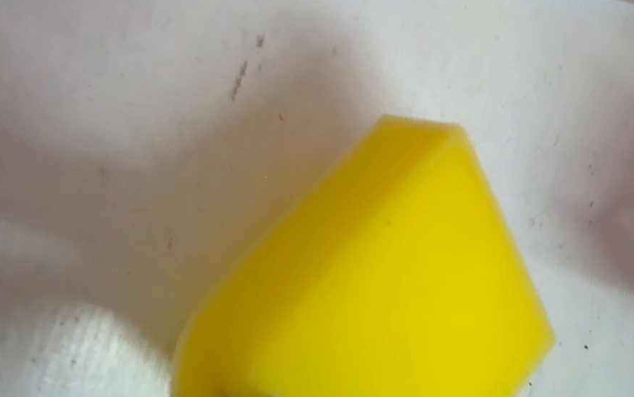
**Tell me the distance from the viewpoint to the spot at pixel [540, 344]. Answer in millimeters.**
That's 142 mm.

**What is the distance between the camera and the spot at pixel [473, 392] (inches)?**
Somewhere near 5.1 in.

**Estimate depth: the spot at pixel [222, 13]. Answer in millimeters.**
I'd say 114 mm.

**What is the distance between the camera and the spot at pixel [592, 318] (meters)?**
I'd say 0.300 m.

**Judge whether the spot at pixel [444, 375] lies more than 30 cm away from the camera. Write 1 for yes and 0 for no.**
0

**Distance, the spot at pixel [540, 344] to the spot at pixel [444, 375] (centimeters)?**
Somewhere around 3.6 cm.

